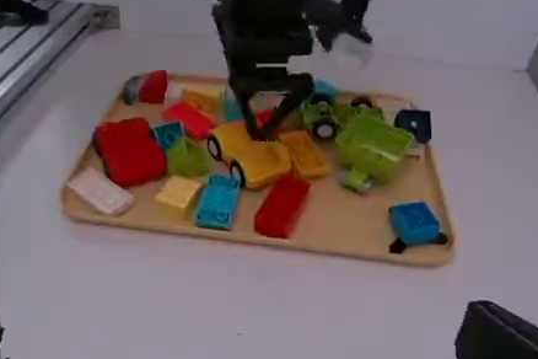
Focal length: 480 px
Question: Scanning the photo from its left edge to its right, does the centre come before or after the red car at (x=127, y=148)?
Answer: after

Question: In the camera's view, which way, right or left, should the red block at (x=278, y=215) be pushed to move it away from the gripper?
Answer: right

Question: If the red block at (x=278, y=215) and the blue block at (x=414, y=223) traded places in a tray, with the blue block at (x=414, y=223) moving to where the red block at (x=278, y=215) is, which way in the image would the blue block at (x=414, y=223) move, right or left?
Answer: left

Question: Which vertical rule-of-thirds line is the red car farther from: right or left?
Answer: right

